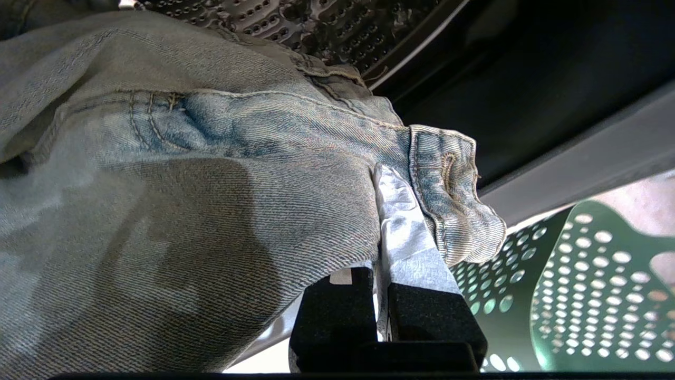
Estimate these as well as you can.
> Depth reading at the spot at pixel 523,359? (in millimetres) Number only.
395
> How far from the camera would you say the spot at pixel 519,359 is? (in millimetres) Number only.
400
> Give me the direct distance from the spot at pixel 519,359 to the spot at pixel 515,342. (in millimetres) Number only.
24
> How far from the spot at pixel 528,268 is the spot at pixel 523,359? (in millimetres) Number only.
106
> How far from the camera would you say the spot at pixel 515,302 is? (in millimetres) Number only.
403
